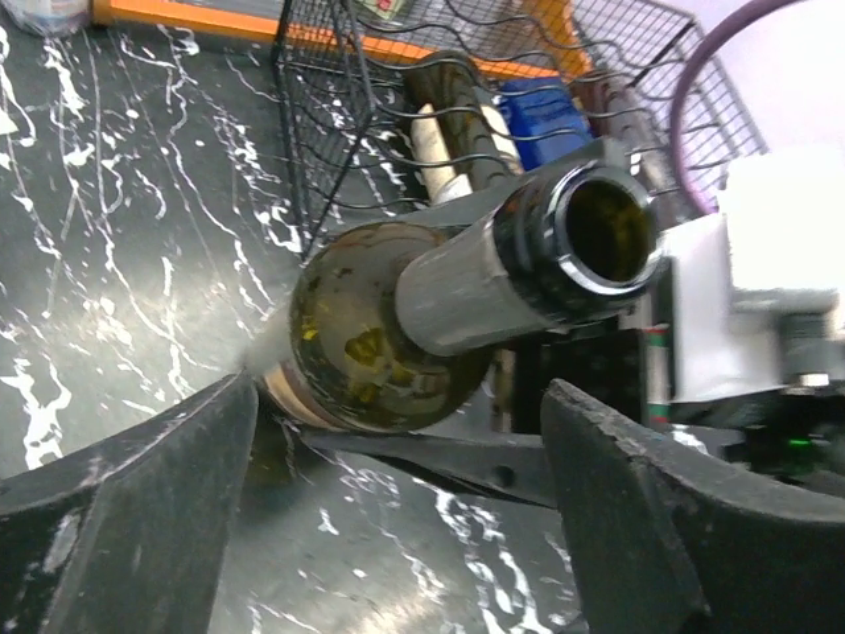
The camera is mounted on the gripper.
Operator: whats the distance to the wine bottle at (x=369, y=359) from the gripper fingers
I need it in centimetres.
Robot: Around 3.1 centimetres, I'd say.
